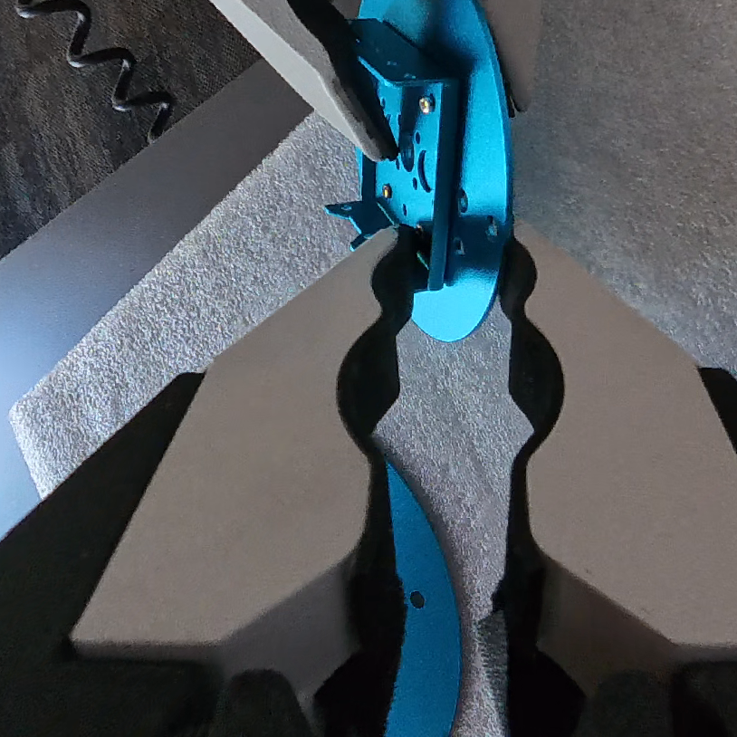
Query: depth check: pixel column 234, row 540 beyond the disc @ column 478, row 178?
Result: No
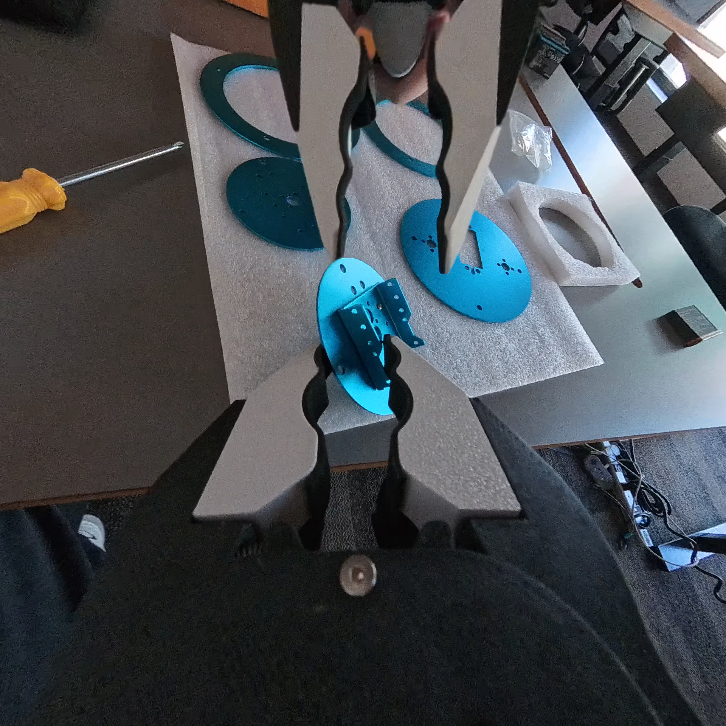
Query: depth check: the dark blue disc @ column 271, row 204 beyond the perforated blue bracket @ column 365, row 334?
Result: Yes
